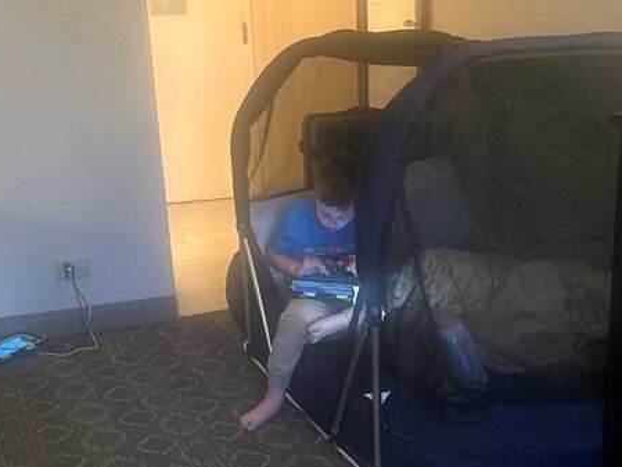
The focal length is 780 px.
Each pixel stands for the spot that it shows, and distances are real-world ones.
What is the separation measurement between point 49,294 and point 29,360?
0.28 metres

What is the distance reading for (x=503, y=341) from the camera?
1793 millimetres

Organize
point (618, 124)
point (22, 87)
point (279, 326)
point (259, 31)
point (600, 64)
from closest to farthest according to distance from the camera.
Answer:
point (618, 124), point (600, 64), point (279, 326), point (22, 87), point (259, 31)

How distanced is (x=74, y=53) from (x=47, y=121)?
258mm

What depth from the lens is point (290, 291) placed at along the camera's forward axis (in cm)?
236

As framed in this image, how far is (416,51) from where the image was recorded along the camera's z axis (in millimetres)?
2190

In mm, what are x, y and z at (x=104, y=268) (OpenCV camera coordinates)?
(-787, 132, 2988)

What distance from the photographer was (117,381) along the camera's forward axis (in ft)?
8.55

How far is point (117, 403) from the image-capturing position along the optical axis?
8.06 feet

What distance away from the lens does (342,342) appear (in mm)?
2116

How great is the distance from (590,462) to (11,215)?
6.90ft

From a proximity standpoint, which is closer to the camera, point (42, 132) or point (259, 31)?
point (42, 132)

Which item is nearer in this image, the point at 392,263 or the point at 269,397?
the point at 392,263

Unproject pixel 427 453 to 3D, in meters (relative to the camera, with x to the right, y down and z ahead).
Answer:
(0.27, 0.52, 1.81)

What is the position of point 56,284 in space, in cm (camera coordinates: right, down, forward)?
(-96, 19, 295)

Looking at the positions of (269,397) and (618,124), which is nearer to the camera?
(618,124)

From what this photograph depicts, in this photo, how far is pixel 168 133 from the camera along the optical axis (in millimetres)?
4707

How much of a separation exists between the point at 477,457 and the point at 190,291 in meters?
1.89

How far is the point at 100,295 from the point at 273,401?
1.03m

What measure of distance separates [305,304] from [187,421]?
1.68ft

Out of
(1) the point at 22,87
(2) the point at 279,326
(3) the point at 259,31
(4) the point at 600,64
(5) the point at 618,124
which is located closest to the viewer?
(5) the point at 618,124

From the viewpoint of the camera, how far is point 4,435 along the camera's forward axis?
228 cm

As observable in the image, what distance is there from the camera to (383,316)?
69.0 inches
